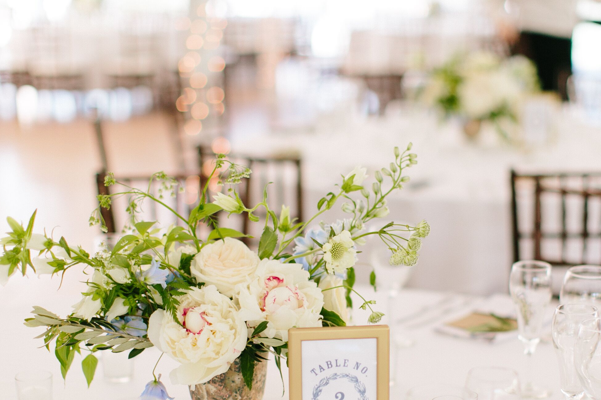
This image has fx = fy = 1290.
How long is the white floral arrangement in background located at (x=213, y=275) please, in m? Reply in plain English.
Answer: End to end, the white floral arrangement in background located at (x=213, y=275) spans about 0.4 metres.
Estimate depth: the white floral arrangement in background located at (x=213, y=275). Use m. Reply in plain English.
Answer: The camera is separated from the white floral arrangement in background located at (x=213, y=275) by 1.4 metres.
